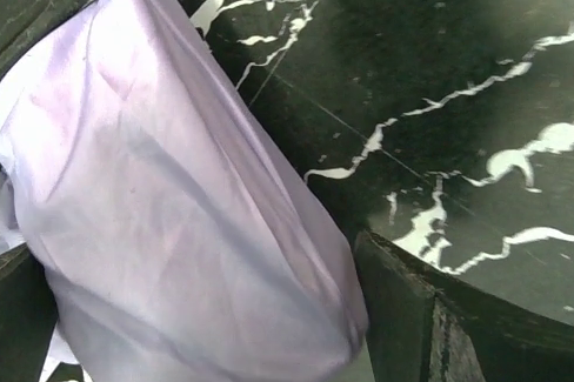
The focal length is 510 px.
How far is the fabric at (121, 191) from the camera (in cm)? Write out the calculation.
True size ≈ 6.2 cm
Opposite edges: (34, 253), (245, 105)
Apparent size = √((245 - 34)² + (253 - 105)²) = 258 px
Distance = focal length · true size / apparent size = 510 · 6.2 / 258 = 12.3 cm
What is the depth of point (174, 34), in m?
0.122
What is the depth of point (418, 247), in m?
0.170
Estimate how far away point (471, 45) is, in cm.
14.3
